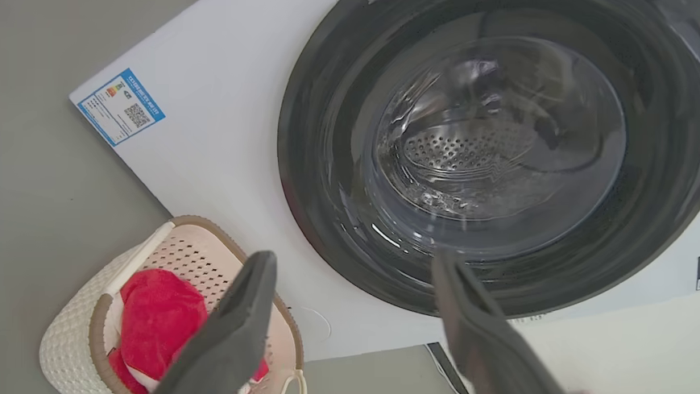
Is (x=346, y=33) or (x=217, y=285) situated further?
(x=217, y=285)

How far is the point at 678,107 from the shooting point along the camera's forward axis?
40.1 cm

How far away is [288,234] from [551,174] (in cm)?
38.8

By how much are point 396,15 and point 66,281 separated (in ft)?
1.60

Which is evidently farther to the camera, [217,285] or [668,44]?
[217,285]

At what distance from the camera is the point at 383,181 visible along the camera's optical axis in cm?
55.8

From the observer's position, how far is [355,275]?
2.001 ft

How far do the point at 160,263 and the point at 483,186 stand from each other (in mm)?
471

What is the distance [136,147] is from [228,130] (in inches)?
5.80

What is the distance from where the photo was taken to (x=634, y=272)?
0.50m

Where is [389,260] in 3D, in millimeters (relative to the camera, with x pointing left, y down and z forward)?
(-60, 98, 600)

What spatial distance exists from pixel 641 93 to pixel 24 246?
70.7cm

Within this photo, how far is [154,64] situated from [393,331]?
54.9 centimetres

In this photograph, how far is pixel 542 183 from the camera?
535 mm

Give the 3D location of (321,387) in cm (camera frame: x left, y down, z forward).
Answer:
(6.1, 40.8, 81.7)

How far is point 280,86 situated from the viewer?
49.2 cm

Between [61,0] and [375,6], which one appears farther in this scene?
[61,0]

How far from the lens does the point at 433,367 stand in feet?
4.57

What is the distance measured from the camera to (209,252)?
555mm

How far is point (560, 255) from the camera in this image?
562mm

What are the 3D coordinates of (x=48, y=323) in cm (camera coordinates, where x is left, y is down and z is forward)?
(34.8, 14.6, 44.4)
